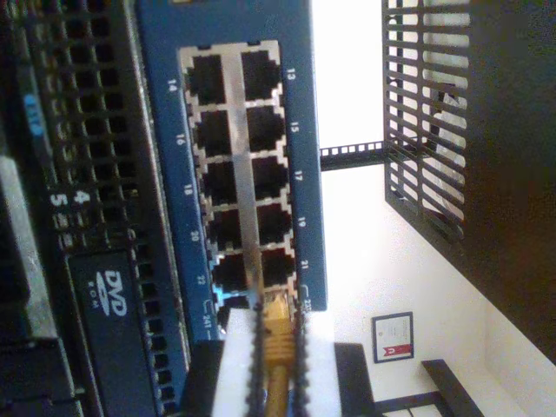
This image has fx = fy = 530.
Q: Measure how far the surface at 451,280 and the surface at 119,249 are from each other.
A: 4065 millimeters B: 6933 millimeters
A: A
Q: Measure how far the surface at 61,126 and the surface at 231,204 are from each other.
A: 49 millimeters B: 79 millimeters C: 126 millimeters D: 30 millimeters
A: A
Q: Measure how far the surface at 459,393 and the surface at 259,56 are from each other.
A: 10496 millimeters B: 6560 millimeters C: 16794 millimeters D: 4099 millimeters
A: D
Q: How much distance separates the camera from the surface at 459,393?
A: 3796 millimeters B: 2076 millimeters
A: A
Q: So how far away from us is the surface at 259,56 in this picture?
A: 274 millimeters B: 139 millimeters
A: B
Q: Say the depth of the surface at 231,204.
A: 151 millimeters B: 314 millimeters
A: A
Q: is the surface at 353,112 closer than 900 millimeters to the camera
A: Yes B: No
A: B
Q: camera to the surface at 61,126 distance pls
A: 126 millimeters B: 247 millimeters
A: A
